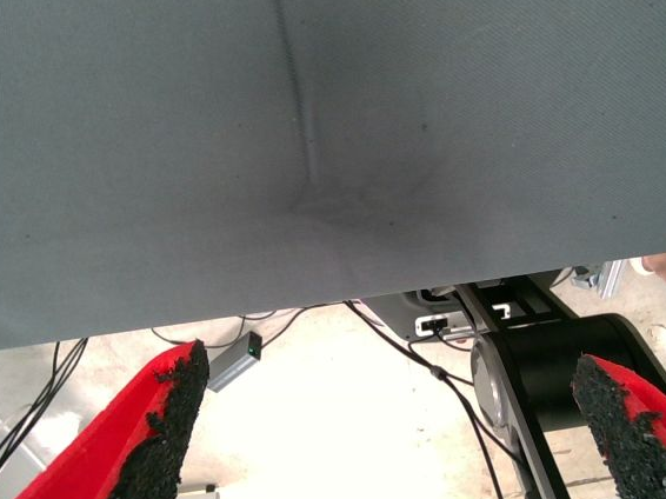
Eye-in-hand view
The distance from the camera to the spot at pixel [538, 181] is 19.7 cm.
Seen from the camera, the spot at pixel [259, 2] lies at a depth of 15.3 cm.
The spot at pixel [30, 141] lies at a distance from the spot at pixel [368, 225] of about 13.6 cm.
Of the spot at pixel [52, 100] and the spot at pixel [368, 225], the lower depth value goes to the spot at pixel [52, 100].
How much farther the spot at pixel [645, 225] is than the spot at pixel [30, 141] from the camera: 4.0 cm.
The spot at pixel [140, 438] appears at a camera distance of 7.1 cm.
